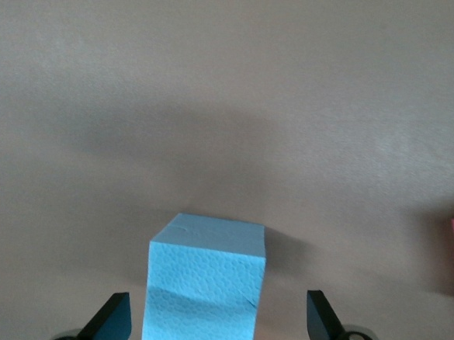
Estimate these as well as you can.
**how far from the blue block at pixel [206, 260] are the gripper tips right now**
2.7 cm

